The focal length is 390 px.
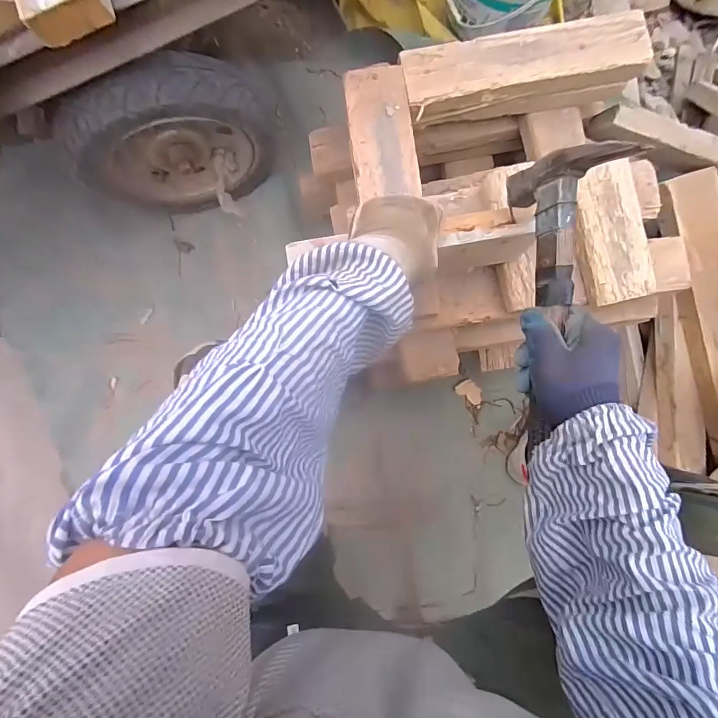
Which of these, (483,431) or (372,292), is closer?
(372,292)

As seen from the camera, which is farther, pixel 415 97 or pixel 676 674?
pixel 415 97

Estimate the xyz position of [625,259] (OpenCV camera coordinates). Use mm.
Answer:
(365, -136, 536)

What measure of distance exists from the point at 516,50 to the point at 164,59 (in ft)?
1.66

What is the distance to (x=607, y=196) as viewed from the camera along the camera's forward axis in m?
0.54

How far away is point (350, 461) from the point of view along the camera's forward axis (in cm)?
89.1

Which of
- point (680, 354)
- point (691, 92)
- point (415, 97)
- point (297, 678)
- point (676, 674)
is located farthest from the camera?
point (691, 92)

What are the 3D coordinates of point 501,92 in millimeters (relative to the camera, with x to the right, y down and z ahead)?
(207, -387, 569)

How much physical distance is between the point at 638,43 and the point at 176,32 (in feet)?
2.12

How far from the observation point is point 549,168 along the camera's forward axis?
362 mm

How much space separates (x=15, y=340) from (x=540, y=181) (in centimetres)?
113.7

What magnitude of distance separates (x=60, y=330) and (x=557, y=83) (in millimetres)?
1194

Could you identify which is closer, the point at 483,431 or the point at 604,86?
the point at 604,86

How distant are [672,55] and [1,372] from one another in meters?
1.78

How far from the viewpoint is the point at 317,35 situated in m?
0.97

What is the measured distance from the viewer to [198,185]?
869 millimetres

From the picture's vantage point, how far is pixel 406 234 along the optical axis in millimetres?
402

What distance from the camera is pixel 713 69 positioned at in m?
0.94

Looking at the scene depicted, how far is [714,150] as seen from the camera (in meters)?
0.63

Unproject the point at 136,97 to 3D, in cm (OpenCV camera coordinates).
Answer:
(-32.5, -38.3, 57.4)

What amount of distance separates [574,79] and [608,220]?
8.42 inches

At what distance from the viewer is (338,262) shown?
366mm

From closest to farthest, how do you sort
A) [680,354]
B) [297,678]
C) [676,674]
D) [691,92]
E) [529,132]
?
1. [297,678]
2. [676,674]
3. [529,132]
4. [680,354]
5. [691,92]
